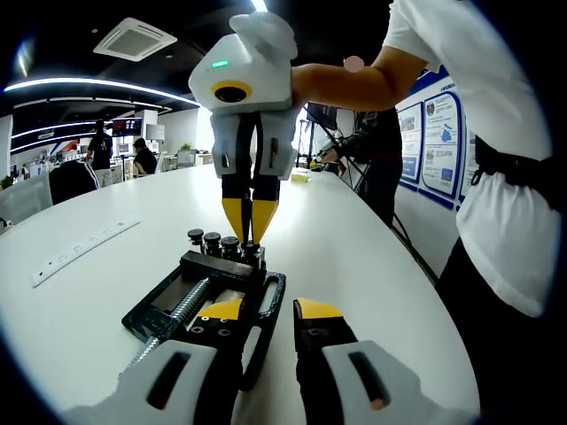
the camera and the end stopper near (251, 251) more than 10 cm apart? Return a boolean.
true
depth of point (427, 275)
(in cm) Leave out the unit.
139.7
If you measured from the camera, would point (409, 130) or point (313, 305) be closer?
point (313, 305)
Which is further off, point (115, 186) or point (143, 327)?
point (115, 186)
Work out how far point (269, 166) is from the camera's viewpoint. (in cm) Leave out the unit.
16.0
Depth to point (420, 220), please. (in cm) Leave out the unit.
173.9
